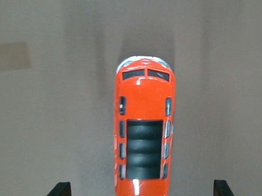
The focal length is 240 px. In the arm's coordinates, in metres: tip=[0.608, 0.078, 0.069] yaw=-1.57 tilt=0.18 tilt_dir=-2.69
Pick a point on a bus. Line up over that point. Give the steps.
Bus: pixel (143, 142)
Where the gripper would land: (143, 166)
Offset right in the picture ≈ 0.001 m
Offset up in the picture ≈ 0.020 m
Picture right, in the arm's axes = (cos(yaw), sin(yaw)) = (cos(-1.57), sin(-1.57)) = (0.001, -1.000)
Picture up, in the arm's axes = (-sin(yaw), cos(yaw)) = (1.000, 0.001)
Move = offset right × picture right + offset up × picture up = 0.001 × (0.001, -1.000) + 0.020 × (1.000, 0.001) = (0.020, -0.001) m
Target = tip + move = (0.608, 0.078) + (0.020, -0.001) = (0.628, 0.077) m
Distance to move = √(0.020² + (-0.001)²) = 0.02002 m
Already lined up (within 0.02 m)? 0.02002 ≥ 0.02, so no
